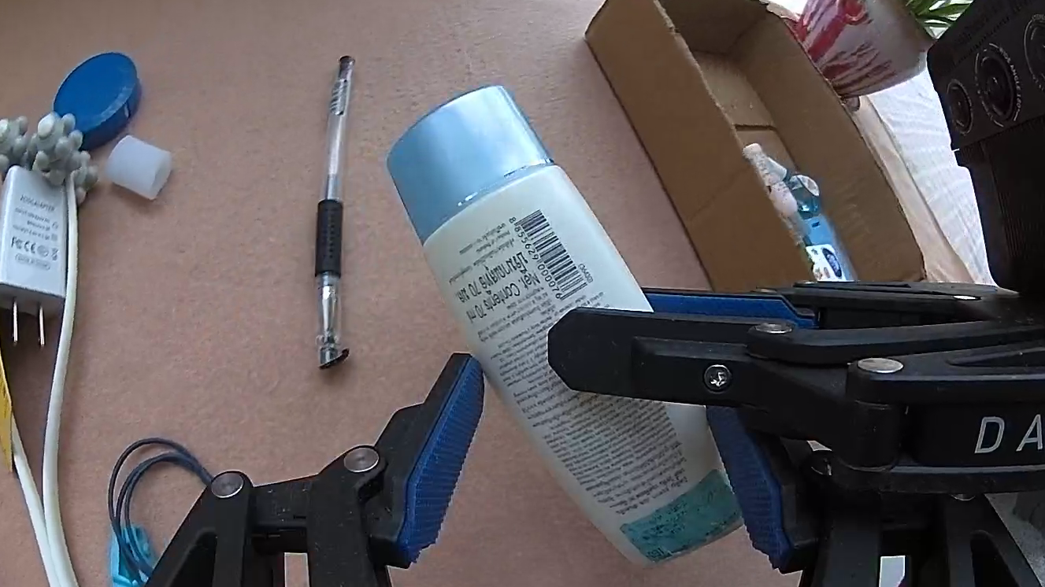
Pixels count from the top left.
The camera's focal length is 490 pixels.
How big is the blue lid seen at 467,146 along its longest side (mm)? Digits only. 42
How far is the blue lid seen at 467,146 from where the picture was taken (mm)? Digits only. 123
